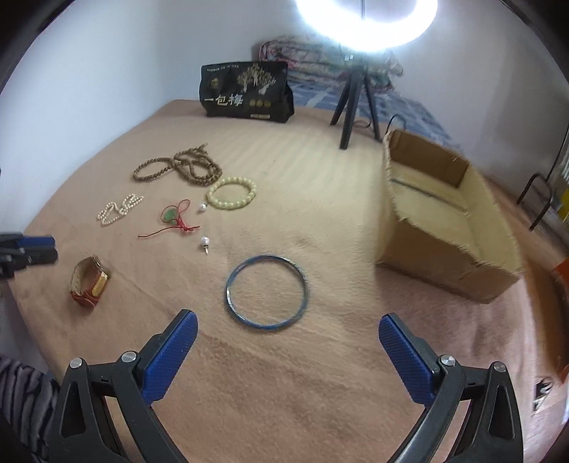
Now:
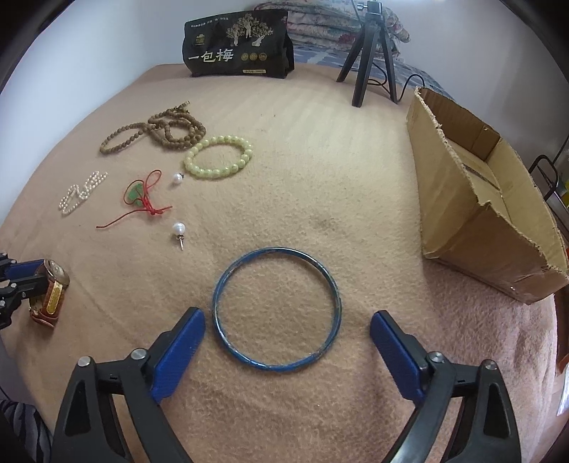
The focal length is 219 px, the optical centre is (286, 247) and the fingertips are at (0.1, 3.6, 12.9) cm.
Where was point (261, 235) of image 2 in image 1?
[260, 247]
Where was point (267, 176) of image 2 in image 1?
[266, 208]
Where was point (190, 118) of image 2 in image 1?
[209, 159]
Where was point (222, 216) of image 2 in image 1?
[234, 234]
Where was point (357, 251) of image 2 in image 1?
[323, 258]
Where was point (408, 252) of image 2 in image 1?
[363, 260]
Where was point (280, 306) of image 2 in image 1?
[269, 290]
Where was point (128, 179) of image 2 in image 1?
[162, 203]
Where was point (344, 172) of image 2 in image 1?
[321, 204]
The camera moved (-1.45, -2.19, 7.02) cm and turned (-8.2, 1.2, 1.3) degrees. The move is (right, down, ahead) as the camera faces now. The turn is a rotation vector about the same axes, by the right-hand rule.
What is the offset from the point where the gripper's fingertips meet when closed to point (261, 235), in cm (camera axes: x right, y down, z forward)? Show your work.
Match in image 1: (260, 247)
Lens distortion: small
Without the rotation = (260, 247) rotated by (8.2, -1.2, -1.3) degrees = (255, 216)
Shift in y = 216 - 235 = -19 px
Pixels from centre = 216 - 247 = -31 px
Depth = (focal length * move down - pixels from centre * move ahead) / shift = (219 * (-2.19) - (-31) * 7.02) / (-19) = (-479.61 - (-217.62)) / (-19) = -261.99 / (-19) = 13.8 cm
Right of the camera = (x - centre x) * depth / focal length = (261 - 286) * 13.8 / 219 = -1.6 cm
Down from the camera = (y - centre y) * depth / focal length = (235 - 247) * 13.8 / 219 = -0.8 cm
Offset = (right, down, depth) - fingertips = (-1.6, -0.8, 13.8) - (0.1, 3.6, 12.9) = (-1.7, -4.4, 0.9) cm
Would the fingertips close on that exact spot? no
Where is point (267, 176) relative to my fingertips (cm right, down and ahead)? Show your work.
Match in image 1: (266, 208)
Lens distortion: small
Without the rotation = (266, 208) rotated by (8.2, -1.2, -1.3) degrees = (259, 175)
Shift in x = 259 - 267 = -8 px, too small to triangulate
Depth by eye: about 16.5 cm
Right of the camera: about -1.5 cm
Down from the camera: about -5.6 cm
Offset = (right, down, depth) - fingertips = (-1.5, -5.6, 16.5) - (0.1, 3.6, 12.9) = (-1.6, -9.2, 3.6) cm
Would the fingertips close on that exact spot? no
